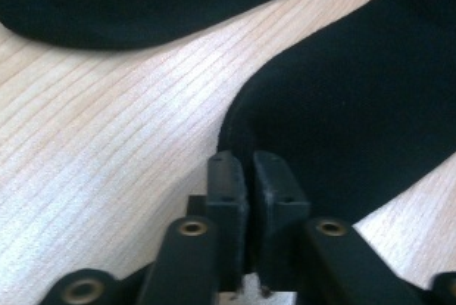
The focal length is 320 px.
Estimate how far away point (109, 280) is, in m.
0.062
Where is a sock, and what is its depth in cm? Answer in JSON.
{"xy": [374, 97], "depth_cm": 12.0}
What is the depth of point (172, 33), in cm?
13.7
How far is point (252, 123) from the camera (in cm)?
10.8
